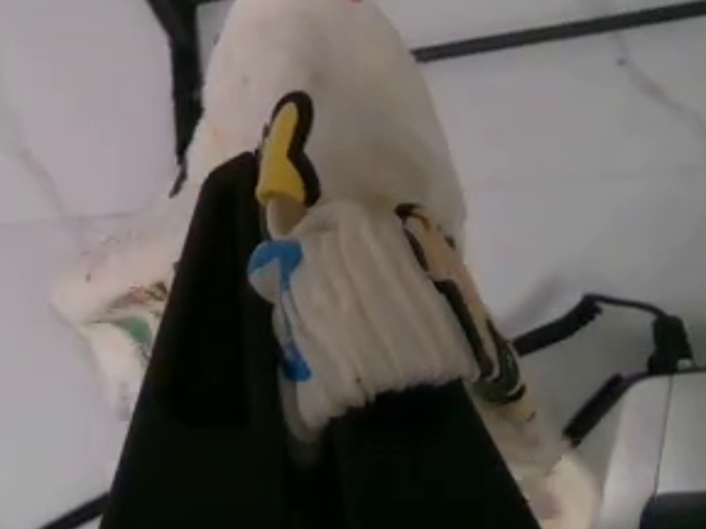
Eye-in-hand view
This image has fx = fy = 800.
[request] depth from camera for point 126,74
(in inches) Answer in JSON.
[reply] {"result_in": 40.9}
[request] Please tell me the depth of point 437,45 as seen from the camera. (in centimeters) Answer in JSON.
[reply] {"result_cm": 102.7}
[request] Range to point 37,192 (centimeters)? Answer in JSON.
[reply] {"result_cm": 101.2}
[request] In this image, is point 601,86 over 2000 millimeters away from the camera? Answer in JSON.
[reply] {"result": false}
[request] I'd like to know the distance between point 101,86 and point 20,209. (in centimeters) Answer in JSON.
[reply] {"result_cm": 20.1}
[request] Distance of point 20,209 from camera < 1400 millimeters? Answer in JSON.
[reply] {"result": true}
